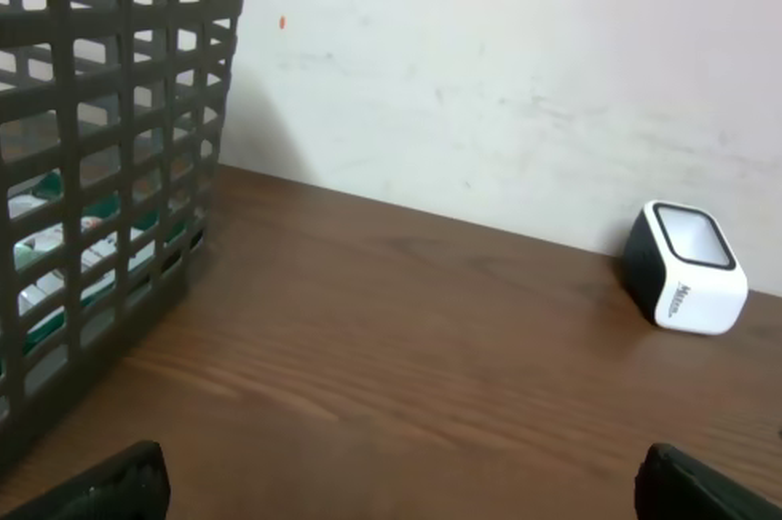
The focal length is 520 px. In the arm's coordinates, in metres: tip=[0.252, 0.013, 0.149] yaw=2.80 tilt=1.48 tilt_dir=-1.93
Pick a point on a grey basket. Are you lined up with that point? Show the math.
Grey basket: pixel (71, 88)
Spot straight below the gripper: below the image
Gap right in the image ~ -0.135 m
Gap up in the image ~ 0.144 m
Image right, in the arm's axes = (cos(yaw), sin(yaw)) = (cos(2.80), sin(2.80)) = (-0.942, 0.335)
Image up, in the arm's axes = (-sin(yaw), cos(yaw)) = (-0.335, -0.942)
Move = gap right * image right + gap up * image up = -0.135 * (-0.942, 0.335) + 0.144 * (-0.335, -0.942) = (0.079, -0.181) m
New position = tip + move = (0.252, 0.013) + (0.079, -0.181) = (0.331, -0.168) m
Length of the move = sqrt(0.079**2 + (-0.181)**2) = 0.197 m
Lined up (within 0.02 m)? 0.197 >= 0.02, so no
